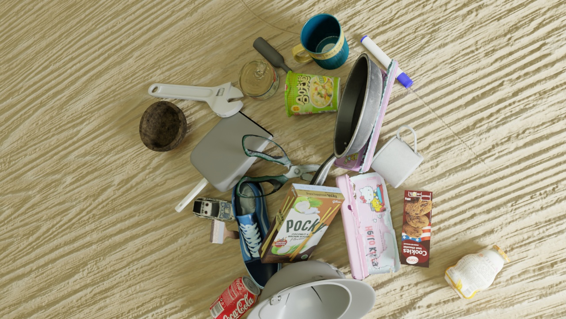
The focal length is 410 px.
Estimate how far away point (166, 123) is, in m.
0.951
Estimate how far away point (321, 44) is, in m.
0.805
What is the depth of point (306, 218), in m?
0.767
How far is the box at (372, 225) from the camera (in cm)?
79.0
